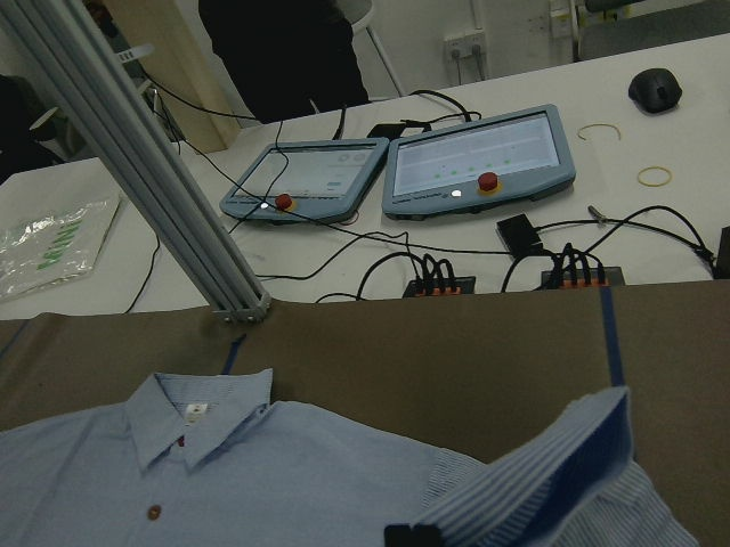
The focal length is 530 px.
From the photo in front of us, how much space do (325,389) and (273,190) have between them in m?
0.549

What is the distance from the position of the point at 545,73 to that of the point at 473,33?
4.275ft

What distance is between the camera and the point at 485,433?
44.8 cm

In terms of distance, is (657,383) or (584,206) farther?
(584,206)

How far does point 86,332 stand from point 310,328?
346mm

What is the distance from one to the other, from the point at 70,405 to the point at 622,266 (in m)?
0.695

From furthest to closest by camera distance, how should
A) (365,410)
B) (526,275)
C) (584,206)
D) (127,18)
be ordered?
(127,18) > (584,206) > (526,275) > (365,410)

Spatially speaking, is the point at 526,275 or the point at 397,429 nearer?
the point at 397,429

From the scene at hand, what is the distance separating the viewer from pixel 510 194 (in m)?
0.779

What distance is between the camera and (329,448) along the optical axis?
18.95 inches

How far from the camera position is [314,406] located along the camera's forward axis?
20.29 inches

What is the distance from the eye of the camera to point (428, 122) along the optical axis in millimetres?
1040

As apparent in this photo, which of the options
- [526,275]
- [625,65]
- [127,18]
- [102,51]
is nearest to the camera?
[102,51]

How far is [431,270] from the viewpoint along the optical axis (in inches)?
28.99

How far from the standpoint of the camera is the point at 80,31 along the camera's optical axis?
0.413 m

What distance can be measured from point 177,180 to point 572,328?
1.304 feet

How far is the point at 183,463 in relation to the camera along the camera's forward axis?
52.0cm

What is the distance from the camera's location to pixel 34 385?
67.7cm

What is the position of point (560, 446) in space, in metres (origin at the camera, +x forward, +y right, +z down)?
(0.240, 0.088, 0.079)

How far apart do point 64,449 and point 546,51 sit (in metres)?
2.264

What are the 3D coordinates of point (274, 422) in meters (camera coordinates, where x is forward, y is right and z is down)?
(0.512, -0.089, 0.146)

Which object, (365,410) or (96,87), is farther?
(365,410)

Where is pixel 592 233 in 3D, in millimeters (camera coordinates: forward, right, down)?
(716, 307, -53)
